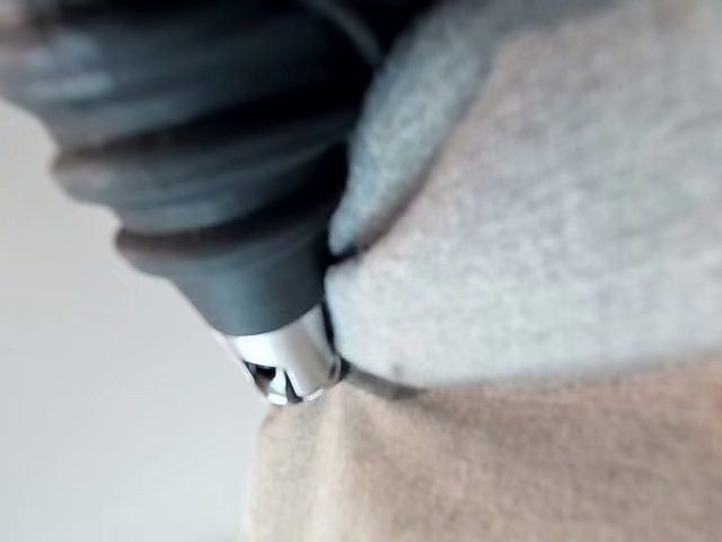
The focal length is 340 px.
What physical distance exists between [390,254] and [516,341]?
0.03 meters

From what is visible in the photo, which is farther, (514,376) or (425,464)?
(425,464)

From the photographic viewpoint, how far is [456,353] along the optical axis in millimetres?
69

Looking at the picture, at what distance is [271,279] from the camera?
0.240 feet

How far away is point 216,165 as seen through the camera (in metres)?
0.05

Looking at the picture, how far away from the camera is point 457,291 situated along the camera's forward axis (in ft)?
0.21

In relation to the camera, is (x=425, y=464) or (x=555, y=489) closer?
(x=555, y=489)

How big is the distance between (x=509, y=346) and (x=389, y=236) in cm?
3.0

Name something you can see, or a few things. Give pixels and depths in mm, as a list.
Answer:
- cushion (540, 226): 53 mm

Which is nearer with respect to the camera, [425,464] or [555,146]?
[555,146]

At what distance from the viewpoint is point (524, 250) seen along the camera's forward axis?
2.18 inches

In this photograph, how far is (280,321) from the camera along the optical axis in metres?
0.08

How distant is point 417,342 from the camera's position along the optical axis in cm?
7.3

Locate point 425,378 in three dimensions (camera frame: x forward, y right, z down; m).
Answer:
(0.076, 0.017, 0.021)

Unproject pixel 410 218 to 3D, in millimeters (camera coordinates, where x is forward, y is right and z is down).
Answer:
(63, 11, -12)

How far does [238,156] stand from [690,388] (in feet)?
0.27

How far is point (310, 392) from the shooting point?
0.312ft
